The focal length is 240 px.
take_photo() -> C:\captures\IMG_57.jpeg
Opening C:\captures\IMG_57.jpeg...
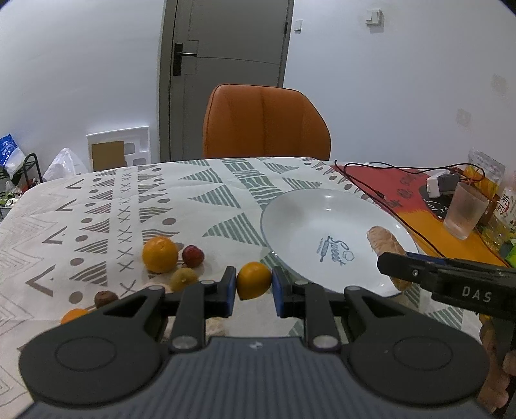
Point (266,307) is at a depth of 0.22 meters.
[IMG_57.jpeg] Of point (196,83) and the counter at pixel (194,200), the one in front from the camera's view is the counter at pixel (194,200).
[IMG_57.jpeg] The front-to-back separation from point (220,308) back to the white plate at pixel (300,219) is 0.24 meters.
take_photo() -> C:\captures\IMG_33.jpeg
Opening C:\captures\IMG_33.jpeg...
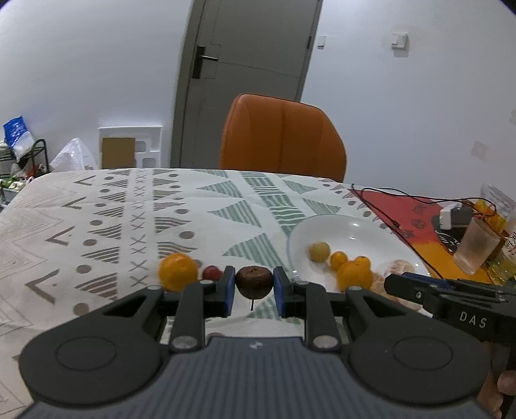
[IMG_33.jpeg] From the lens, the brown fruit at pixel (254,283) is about 0.13 meters away.
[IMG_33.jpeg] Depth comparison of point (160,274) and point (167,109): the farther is point (167,109).
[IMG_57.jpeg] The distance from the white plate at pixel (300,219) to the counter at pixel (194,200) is 0.16 meters.
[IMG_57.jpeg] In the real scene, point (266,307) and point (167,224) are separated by 0.17 meters, point to point.
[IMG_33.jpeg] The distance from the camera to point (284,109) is 0.78 meters.
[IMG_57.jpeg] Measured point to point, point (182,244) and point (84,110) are 1.60 meters apart.
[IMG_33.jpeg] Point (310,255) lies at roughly 0.29 meters from the camera.
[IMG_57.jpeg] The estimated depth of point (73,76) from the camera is 1.04 meters.
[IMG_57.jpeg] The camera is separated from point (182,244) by 0.28 meters.
